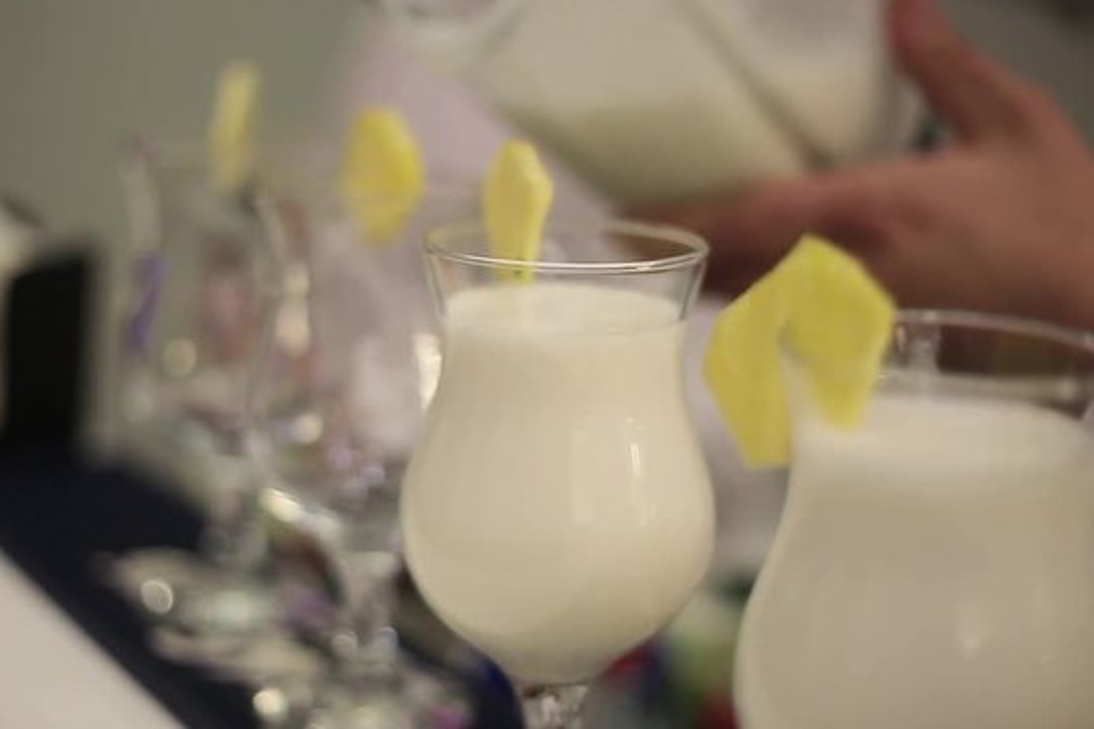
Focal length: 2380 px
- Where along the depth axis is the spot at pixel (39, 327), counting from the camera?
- 0.964 m.
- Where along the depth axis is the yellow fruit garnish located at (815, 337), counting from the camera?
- 0.550 m.
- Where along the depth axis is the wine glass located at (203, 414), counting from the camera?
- 0.808 m.
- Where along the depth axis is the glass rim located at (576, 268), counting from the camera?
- 0.583 m.
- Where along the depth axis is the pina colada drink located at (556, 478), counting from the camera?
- 0.584 m.
